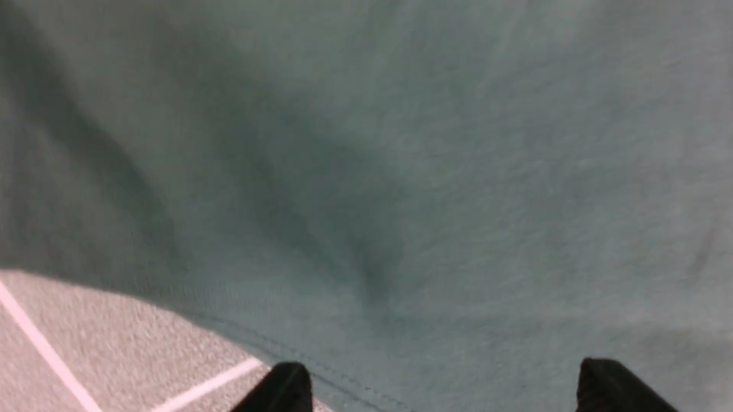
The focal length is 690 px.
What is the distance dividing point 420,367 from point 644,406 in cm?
6.9

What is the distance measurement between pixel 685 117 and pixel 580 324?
0.052 m

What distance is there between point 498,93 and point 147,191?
0.247ft

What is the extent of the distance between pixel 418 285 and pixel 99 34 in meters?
0.082

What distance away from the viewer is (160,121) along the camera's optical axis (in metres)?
0.144

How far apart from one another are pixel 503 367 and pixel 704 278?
0.170ft

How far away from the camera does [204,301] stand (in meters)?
0.151

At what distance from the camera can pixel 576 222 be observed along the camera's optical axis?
0.503 feet

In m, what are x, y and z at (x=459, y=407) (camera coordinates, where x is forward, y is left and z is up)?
(0.156, -0.021, -0.046)

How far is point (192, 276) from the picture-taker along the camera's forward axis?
150mm

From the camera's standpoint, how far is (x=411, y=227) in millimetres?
153

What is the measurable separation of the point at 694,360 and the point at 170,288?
4.80 inches

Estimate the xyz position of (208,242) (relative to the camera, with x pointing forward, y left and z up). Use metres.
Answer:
(0.148, 0.033, -0.008)

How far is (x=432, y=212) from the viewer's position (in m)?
0.152

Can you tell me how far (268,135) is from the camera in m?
0.146

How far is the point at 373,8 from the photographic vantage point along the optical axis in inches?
5.65

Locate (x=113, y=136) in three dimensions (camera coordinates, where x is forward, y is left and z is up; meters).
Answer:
(0.144, 0.050, 0.014)

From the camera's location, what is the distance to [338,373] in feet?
0.507
